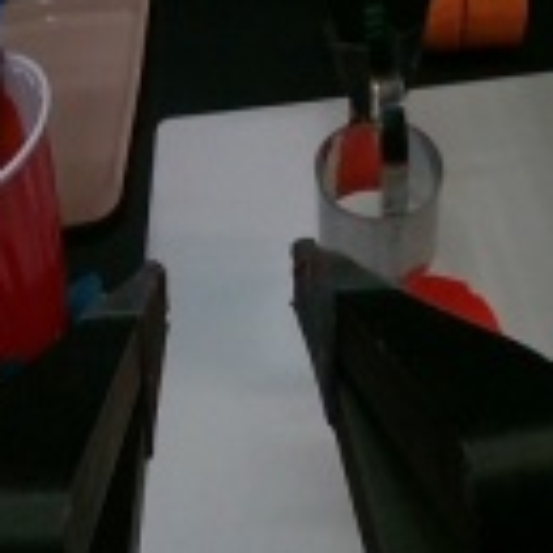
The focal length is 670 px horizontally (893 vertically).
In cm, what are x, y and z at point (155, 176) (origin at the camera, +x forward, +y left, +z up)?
(40.3, 7.5, 4.6)

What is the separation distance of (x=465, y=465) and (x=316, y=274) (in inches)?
2.25

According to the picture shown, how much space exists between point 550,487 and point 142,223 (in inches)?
12.95

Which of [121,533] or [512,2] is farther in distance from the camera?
[512,2]

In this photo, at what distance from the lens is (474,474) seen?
76 millimetres

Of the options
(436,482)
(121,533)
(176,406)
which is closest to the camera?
(436,482)

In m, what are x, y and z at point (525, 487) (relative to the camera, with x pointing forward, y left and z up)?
(0.077, -0.027, -0.017)

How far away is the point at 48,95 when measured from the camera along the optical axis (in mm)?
278

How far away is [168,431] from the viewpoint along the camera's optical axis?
313 millimetres

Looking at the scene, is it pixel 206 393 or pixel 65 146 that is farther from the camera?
pixel 65 146

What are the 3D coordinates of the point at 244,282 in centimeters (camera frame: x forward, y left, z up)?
(35.7, 1.7, -0.2)

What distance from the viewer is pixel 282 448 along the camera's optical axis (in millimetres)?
306

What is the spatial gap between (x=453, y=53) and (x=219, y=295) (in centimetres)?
21.5

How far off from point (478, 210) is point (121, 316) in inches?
11.72

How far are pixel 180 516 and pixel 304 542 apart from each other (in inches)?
2.07

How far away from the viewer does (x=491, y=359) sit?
3.69 inches

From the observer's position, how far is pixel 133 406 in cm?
11.2

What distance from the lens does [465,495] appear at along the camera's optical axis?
0.255 ft

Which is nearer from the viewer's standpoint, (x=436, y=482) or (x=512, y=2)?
(x=436, y=482)

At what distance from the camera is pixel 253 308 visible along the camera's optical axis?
0.347 meters

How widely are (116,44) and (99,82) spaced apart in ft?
0.121

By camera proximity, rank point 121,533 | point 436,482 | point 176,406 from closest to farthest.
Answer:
point 436,482
point 121,533
point 176,406

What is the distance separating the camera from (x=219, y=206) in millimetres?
388
